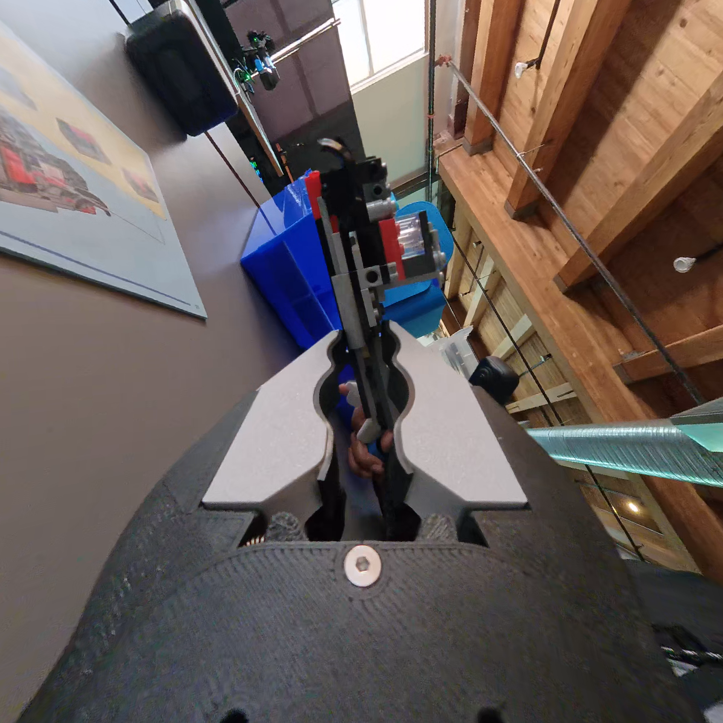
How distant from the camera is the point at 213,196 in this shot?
1.018ft

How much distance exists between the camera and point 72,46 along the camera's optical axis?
7.08 inches

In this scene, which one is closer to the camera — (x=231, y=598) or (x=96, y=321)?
(x=231, y=598)

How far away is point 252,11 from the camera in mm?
2692

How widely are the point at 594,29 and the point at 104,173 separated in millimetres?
3604

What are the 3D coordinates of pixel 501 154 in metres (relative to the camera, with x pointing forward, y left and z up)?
(4.248, -1.959, 2.903)

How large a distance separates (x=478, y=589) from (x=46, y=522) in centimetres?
10.5

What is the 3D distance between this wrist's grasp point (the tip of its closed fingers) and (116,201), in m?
0.143

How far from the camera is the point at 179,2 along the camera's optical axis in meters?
0.251

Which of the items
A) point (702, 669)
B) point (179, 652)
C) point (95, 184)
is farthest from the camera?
point (702, 669)

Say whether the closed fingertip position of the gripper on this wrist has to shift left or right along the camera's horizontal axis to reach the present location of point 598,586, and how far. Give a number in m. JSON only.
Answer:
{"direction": "right", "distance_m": 0.040}

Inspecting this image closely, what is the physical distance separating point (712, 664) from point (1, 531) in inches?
13.86

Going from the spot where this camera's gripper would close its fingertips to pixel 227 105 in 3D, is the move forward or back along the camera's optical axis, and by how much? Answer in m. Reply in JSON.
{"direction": "forward", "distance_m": 0.144}

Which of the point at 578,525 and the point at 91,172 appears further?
the point at 91,172

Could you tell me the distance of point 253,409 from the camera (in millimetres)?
88

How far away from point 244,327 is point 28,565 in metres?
0.193

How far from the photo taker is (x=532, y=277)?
12.715 ft

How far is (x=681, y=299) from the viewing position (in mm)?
2669

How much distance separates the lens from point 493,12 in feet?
9.644

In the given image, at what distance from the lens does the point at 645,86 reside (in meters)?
2.254

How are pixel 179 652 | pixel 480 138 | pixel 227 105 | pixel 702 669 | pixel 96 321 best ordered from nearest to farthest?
pixel 179 652 → pixel 96 321 → pixel 702 669 → pixel 227 105 → pixel 480 138

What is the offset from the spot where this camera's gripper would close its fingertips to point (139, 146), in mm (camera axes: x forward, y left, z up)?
(55, 152, 131)

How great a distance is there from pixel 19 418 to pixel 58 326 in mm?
36

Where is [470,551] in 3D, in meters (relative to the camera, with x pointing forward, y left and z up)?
(0.052, -0.019, -0.033)

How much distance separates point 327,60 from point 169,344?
14.590 ft

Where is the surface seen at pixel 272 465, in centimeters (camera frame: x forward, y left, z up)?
(7.2, 2.1, -2.5)

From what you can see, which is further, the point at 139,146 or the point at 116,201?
the point at 139,146
